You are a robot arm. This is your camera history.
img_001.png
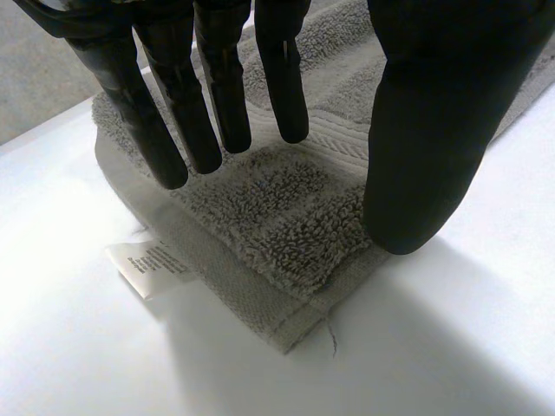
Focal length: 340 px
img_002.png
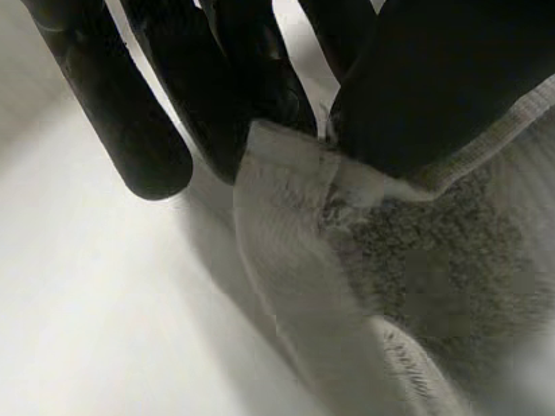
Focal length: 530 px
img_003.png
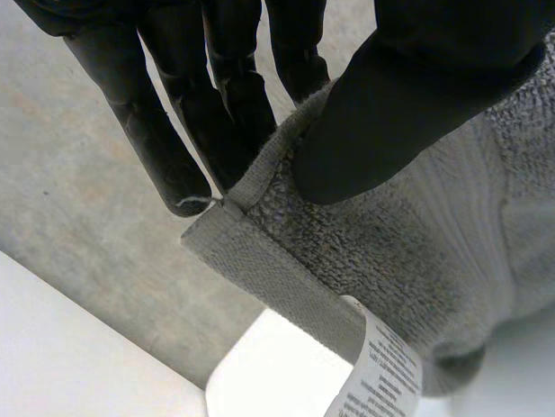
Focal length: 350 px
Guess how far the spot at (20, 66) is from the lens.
0.605 metres.
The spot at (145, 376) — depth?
0.617 metres.
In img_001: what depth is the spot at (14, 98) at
0.585 metres.
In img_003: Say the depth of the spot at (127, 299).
0.687 metres.
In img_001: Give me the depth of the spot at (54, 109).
0.616 metres.
